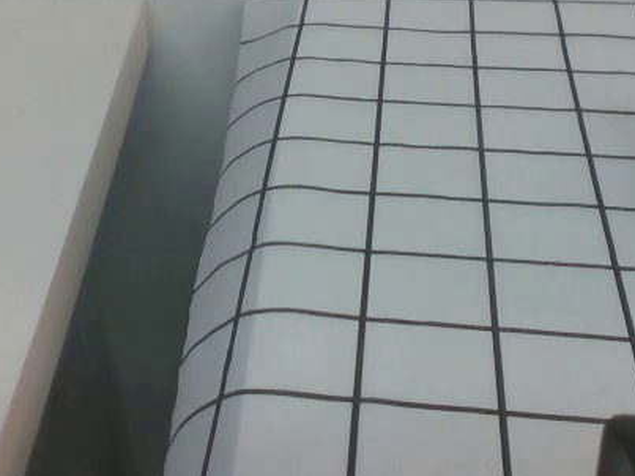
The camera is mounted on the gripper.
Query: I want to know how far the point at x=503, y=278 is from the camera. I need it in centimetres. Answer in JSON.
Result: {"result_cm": 35.8}
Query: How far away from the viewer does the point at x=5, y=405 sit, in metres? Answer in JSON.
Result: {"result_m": 0.311}
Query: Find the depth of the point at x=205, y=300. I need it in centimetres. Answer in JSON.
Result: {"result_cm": 36.8}
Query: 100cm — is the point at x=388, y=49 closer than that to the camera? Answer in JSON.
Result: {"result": true}
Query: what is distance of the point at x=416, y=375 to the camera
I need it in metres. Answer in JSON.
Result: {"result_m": 0.319}
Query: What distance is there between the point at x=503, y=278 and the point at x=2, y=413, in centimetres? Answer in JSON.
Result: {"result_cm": 18.4}
